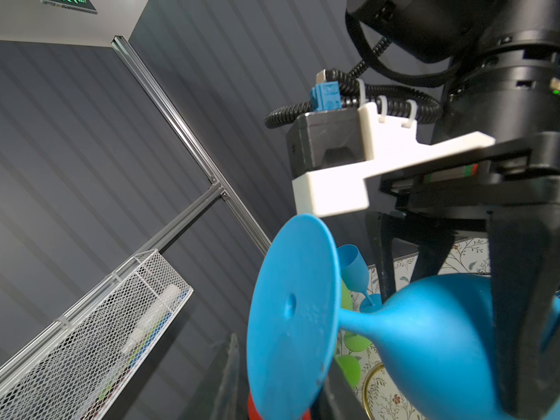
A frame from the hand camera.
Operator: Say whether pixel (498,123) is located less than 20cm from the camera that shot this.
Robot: Yep
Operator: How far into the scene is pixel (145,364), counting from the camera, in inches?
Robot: 18.0in
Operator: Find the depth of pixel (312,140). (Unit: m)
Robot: 0.106m
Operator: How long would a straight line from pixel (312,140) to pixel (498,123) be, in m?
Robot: 0.098m
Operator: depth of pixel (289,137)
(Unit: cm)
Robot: 12.0cm
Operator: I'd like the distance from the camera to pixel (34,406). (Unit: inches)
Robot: 11.1in
